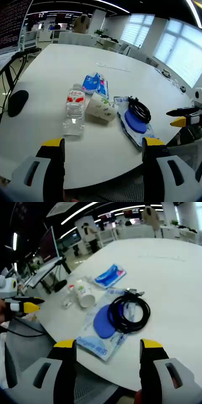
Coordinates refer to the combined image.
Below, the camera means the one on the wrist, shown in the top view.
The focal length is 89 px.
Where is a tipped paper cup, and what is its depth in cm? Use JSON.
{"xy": [101, 107], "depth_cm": 22.8}
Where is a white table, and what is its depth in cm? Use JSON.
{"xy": [50, 75], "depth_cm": 33.8}
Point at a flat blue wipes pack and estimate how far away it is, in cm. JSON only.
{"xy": [132, 122], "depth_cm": 27.8}
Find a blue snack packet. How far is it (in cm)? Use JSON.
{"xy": [94, 83], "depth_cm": 37.1}
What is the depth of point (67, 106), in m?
0.20
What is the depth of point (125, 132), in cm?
25.0
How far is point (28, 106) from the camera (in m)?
0.20
